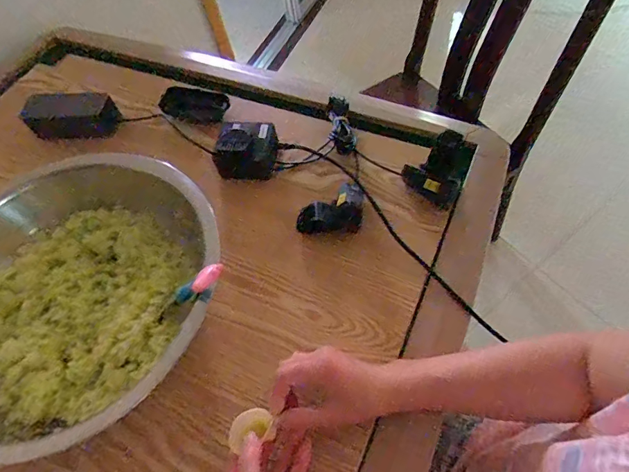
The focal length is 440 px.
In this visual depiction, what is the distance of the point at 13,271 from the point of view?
1.845 feet

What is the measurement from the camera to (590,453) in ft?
1.110

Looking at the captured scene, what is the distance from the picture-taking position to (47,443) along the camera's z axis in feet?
1.314

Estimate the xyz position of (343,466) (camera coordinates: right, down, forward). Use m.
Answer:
(0.029, 0.226, 0.447)

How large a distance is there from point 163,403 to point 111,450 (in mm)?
63

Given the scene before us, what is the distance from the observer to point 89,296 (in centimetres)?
54.2

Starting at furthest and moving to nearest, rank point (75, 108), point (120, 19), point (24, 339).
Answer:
point (120, 19) → point (75, 108) → point (24, 339)

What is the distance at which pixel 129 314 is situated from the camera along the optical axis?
0.499m

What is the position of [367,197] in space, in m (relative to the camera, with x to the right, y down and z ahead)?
(0.070, -0.051, 0.571)

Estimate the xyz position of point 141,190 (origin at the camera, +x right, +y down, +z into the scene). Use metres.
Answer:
(-0.221, -0.059, 0.578)

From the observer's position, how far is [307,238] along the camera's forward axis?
22.48 inches

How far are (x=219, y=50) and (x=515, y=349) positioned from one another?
143.3 centimetres

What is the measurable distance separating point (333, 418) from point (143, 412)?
0.703ft

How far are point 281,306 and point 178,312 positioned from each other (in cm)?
11.6

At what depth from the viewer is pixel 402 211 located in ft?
1.945

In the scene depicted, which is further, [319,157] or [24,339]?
[319,157]

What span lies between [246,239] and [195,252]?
0.066 m

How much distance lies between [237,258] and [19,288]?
0.261 m

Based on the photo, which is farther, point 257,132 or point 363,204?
point 257,132

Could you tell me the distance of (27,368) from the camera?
1.590 feet

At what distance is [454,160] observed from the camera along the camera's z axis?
0.563 m

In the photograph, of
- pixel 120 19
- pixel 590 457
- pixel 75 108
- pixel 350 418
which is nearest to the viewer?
pixel 590 457

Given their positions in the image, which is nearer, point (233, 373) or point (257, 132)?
point (233, 373)
